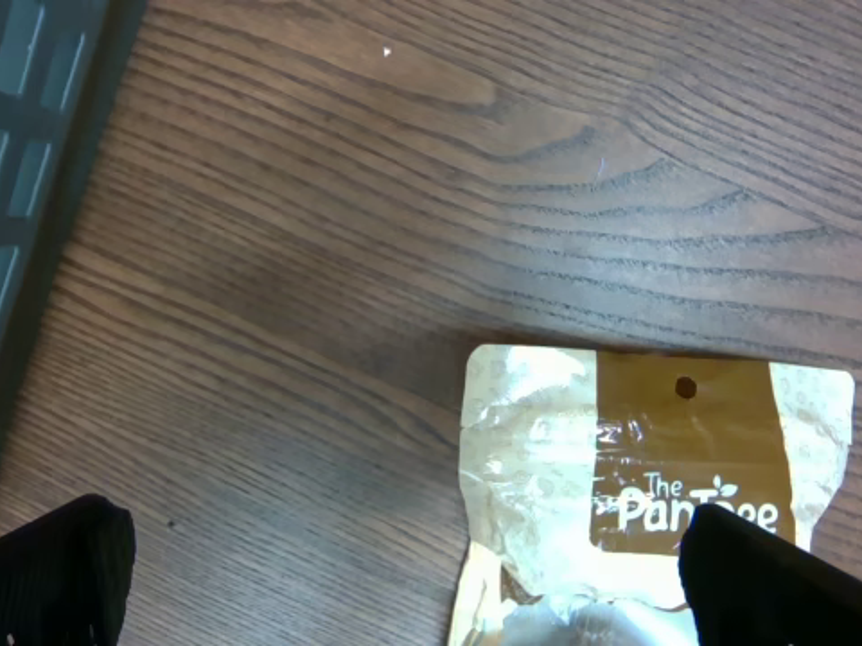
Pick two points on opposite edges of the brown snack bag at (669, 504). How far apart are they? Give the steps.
Physical span: about 12.9 cm
Endpoints: (464, 494), (821, 513)
Span in the image = sqrt((821 - 464)^2 + (513 - 494)^2) = 358 px
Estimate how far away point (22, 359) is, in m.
0.243
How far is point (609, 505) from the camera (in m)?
0.189
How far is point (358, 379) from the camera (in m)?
0.239
